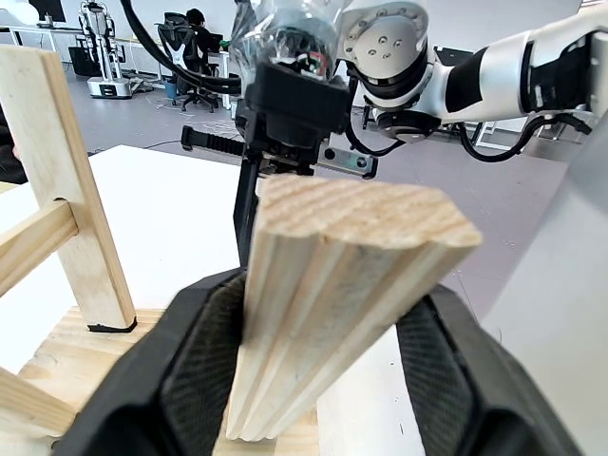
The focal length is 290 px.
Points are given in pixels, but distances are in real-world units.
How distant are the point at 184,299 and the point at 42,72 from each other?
17.6 cm

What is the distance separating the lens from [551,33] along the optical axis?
22.4cm

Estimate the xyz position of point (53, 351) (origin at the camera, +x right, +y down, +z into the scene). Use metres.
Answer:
(-0.223, 0.086, 0.246)

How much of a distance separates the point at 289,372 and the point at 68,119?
0.195 m

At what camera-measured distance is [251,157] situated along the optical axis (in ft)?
0.553

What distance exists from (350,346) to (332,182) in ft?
0.154

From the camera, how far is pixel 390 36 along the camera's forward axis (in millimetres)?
219

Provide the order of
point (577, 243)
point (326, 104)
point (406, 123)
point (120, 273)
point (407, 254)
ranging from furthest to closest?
point (406, 123) → point (120, 273) → point (577, 243) → point (326, 104) → point (407, 254)

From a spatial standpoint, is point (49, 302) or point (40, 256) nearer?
point (40, 256)

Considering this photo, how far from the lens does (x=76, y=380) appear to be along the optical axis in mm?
229

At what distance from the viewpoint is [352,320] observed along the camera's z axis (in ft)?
0.250

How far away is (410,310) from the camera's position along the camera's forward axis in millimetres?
77

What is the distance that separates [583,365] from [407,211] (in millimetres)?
170

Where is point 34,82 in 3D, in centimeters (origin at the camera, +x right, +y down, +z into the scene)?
(-15.1, -9.2, 15.3)

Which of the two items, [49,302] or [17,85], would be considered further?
[49,302]

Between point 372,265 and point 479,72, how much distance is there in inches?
11.98

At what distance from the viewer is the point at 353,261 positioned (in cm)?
6.4

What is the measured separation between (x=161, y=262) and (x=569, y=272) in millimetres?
401

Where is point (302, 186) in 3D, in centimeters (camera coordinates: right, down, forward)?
(-0.3, -1.6, 7.2)

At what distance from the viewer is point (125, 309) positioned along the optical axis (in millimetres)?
254

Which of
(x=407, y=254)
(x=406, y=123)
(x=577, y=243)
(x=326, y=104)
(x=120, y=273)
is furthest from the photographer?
(x=406, y=123)

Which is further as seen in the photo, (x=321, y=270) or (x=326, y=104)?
(x=326, y=104)

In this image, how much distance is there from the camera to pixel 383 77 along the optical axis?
0.840ft
